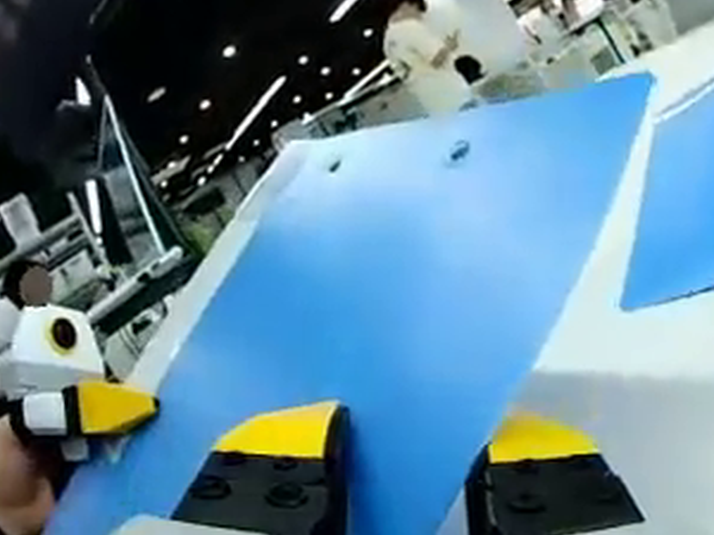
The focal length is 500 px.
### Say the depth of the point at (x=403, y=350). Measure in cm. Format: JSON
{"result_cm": 13.9}

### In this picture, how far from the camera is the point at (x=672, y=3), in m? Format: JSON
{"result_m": 1.718}

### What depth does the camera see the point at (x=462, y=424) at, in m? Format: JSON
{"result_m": 0.108}

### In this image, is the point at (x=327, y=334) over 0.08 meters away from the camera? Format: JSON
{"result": true}

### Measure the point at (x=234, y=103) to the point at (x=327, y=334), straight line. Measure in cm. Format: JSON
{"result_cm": 567.9}

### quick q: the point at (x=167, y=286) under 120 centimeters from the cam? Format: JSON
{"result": true}

